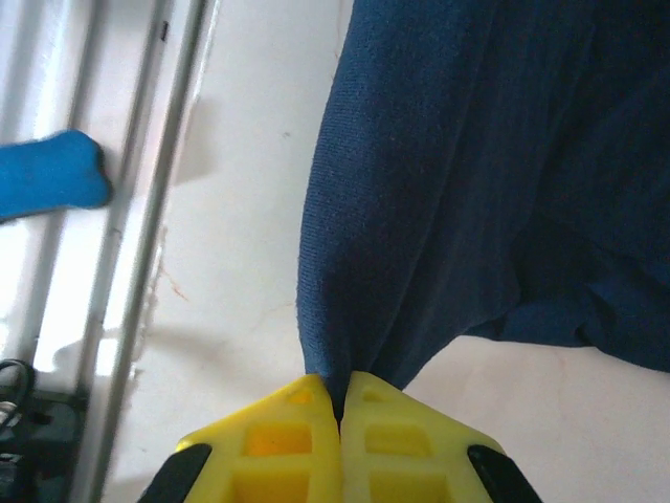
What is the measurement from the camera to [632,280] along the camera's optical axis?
0.837 feet

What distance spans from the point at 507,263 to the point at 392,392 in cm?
18.7

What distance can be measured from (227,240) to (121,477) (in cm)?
14.5

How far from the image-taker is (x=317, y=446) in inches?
2.50

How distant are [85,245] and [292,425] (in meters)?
0.20

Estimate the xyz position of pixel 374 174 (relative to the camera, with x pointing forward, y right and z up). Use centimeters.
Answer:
(10.3, 1.0, 1.9)

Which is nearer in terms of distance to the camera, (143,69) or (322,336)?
(322,336)

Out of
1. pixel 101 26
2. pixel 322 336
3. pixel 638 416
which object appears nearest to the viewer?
pixel 322 336

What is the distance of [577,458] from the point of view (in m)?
0.28

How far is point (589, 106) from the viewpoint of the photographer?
0.25 metres

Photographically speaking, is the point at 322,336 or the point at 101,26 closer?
the point at 322,336

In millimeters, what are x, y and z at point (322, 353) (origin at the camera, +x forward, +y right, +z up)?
(92, -2, -23)

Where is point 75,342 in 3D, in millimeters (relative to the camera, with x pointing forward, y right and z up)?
(222, -140, -49)

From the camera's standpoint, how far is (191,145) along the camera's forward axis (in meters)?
0.23

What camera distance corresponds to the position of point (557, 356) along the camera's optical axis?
27.0cm

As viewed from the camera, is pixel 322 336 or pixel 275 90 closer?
pixel 322 336

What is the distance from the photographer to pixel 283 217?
0.24m

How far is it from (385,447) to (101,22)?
0.819ft

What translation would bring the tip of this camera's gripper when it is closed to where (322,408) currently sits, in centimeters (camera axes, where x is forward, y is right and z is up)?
(-1.8, -0.3, 0.5)

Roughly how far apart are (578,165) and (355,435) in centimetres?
24.9

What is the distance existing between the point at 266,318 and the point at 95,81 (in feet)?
0.52

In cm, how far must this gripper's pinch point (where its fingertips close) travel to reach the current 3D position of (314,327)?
1.7

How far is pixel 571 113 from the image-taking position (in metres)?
0.25

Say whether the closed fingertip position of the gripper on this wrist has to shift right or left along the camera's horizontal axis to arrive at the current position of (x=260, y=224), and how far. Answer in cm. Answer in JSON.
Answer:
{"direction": "left", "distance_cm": 4.3}

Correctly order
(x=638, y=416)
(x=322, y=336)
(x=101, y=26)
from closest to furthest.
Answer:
(x=322, y=336), (x=101, y=26), (x=638, y=416)

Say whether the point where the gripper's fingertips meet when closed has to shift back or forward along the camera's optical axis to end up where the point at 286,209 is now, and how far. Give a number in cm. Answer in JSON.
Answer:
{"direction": "forward", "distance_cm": 14.3}

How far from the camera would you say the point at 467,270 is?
0.662 feet
